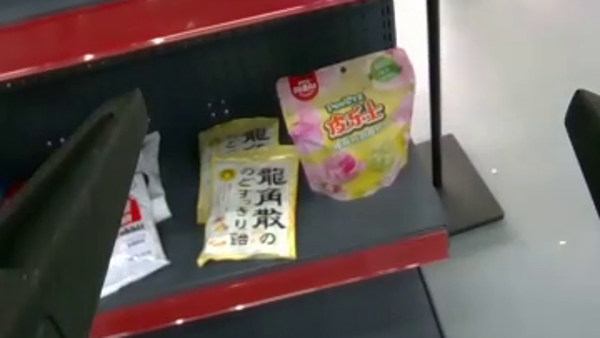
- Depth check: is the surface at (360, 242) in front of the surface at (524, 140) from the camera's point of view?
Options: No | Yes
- Yes
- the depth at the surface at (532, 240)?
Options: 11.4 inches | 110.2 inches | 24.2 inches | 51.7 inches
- 51.7 inches
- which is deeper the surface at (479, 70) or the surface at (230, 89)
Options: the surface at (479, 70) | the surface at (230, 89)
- the surface at (479, 70)
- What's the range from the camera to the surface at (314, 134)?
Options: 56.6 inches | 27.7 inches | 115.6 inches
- 27.7 inches
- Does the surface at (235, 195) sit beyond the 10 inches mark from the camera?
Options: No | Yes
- Yes
